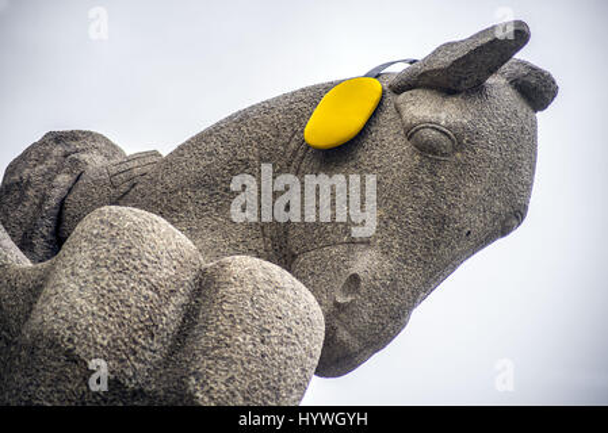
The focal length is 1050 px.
estimated depth of the yellow ear protector seen at (345,108)	3.94 metres
range the yellow ear protector seen at (345,108) to point (85,156)	1.26 metres
depth to point (423,187)	3.77 metres
depth reading for point (481,94)	3.90 metres
camera depth of point (390,328)	3.72 metres
3D distance between point (390,328) and point (423,187)	0.51 metres
point (85,156) camera range	4.54 metres
